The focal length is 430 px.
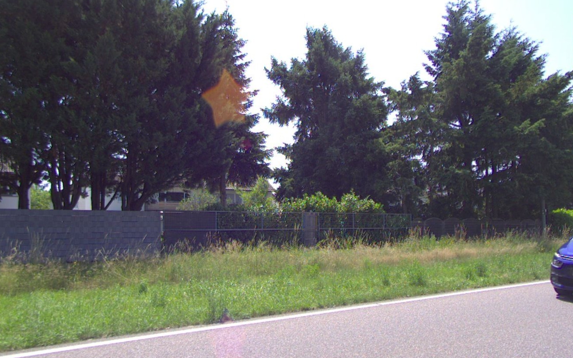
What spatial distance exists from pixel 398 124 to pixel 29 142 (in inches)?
870

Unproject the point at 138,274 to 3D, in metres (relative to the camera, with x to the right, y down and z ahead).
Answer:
(-3.32, 2.04, 9.30)

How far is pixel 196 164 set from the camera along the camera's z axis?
631 inches

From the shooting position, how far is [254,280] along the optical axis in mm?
9087

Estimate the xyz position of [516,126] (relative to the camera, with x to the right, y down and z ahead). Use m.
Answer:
(12.54, -2.70, 25.25)

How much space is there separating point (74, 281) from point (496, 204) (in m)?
30.5

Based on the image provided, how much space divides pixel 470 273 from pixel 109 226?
12148 mm

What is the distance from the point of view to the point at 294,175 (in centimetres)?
3178

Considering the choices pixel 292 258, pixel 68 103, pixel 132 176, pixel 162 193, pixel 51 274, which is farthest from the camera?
pixel 162 193

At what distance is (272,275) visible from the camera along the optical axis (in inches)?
403

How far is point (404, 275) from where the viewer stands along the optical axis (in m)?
10.1

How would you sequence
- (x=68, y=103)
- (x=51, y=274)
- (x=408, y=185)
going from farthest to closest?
(x=408, y=185)
(x=68, y=103)
(x=51, y=274)

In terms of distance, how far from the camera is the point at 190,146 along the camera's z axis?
15204 millimetres

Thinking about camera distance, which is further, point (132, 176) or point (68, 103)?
point (132, 176)

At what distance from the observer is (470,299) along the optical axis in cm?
799

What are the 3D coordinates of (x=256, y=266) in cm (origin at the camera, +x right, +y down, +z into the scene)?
(-77, 217, 1103)

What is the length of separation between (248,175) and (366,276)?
1475cm

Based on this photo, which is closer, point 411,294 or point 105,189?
point 411,294

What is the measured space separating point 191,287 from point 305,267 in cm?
368

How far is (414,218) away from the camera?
26.4 meters

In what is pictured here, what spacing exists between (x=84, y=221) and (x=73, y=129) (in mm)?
3983

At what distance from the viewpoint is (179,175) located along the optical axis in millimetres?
16170

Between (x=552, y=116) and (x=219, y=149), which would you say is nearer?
(x=219, y=149)
